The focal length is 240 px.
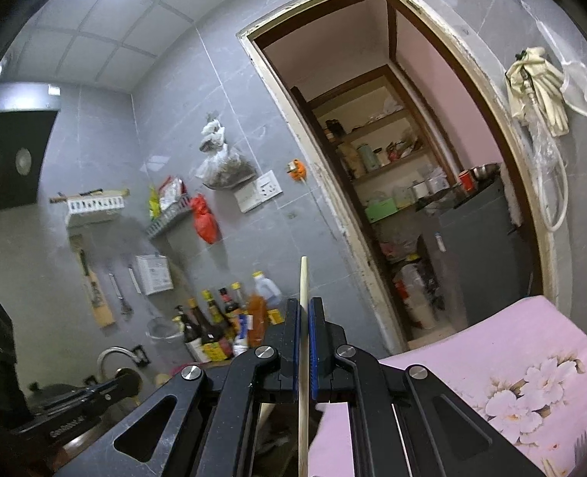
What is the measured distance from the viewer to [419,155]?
69.20 inches

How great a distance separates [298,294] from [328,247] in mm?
200

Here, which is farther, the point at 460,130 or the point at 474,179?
the point at 460,130

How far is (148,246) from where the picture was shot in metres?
0.905

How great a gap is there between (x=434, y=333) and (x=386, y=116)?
176.5 centimetres

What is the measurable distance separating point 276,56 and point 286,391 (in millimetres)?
1968

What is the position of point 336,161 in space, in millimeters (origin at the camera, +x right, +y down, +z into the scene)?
(302, -543, 1580)

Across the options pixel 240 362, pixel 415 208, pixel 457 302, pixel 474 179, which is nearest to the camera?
pixel 240 362

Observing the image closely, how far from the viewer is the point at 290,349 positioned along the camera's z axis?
8.3cm

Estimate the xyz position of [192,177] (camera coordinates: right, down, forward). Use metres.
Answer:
(-0.425, -0.260, 0.908)

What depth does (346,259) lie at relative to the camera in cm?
75.3

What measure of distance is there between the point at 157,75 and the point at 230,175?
930 mm

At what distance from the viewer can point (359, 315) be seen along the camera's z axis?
761 mm

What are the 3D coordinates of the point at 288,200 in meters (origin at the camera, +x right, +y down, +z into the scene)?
(-0.016, -0.125, 0.782)

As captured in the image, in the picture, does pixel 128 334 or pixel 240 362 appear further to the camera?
pixel 128 334

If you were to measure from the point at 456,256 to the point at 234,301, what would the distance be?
1018 millimetres

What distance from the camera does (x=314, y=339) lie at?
8.7cm

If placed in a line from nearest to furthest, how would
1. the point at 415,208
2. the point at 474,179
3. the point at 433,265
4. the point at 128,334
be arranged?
1. the point at 128,334
2. the point at 474,179
3. the point at 433,265
4. the point at 415,208

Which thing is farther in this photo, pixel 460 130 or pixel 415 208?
pixel 415 208

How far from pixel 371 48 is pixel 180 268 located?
2301mm

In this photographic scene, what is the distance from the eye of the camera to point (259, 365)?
72 mm

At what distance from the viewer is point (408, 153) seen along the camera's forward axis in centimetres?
174.2

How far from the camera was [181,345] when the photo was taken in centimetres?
82.6
